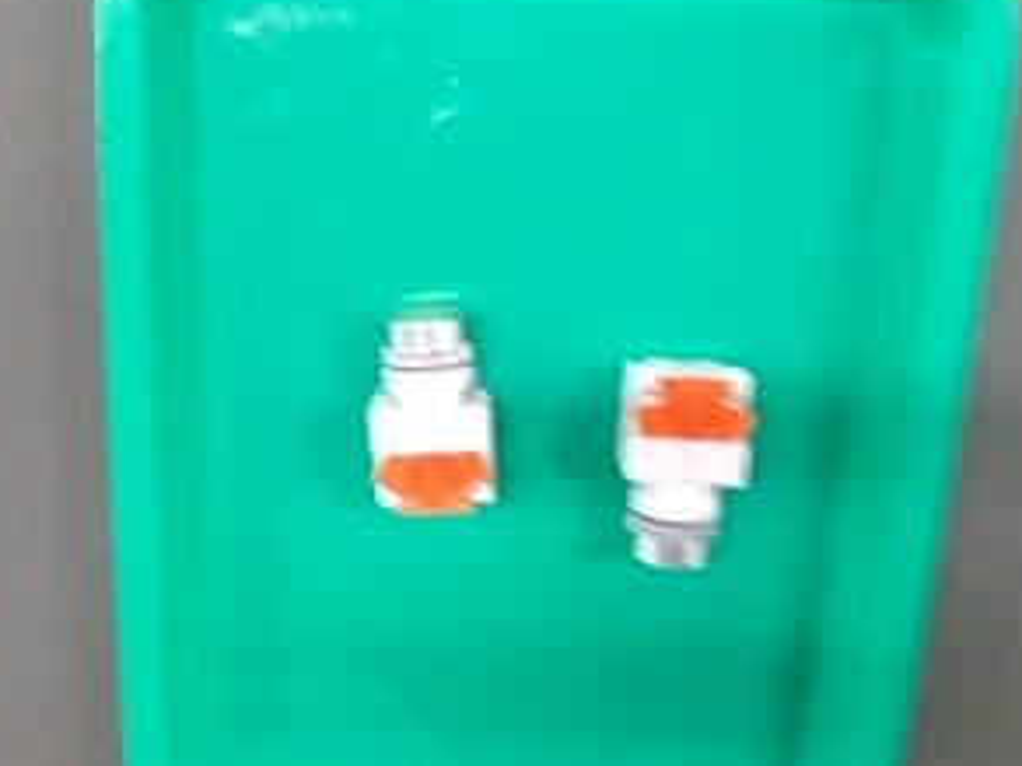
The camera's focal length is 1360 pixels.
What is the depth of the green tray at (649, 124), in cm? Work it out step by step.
Physical span ≈ 26.3 cm
Opposite edges: (110, 386), (960, 416)
Apparent span = √((960 - 110)² + (416 - 386)²) = 851 px
Distance from the camera = focal length · physical span / apparent span = 1360 · 26.3 / 851 = 42.0 cm
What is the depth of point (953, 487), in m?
0.45
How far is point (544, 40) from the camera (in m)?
0.41
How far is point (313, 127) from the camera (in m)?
0.42
